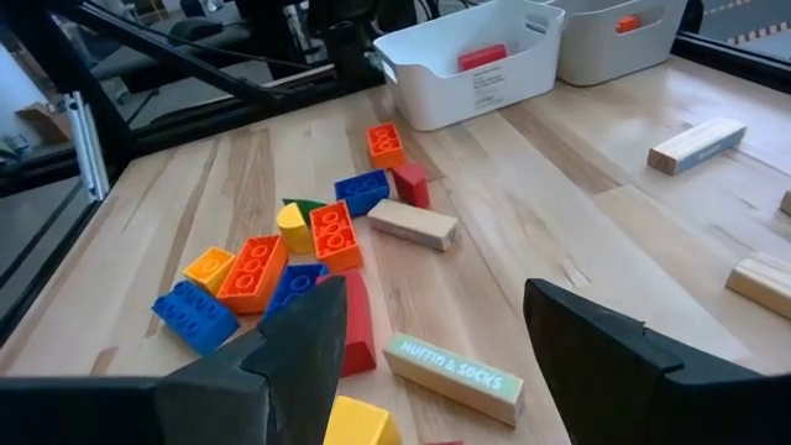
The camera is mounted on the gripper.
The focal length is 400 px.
With the gripper as reference, the yellow brick located at (361,425) sits to the left.
The jaws are nearer to one of the blue brick located at (199,319) and the red block located at (361,352), namely the red block.
In the wrist camera frame, the gripper points at the yellow brick located at (361,425) by going down.
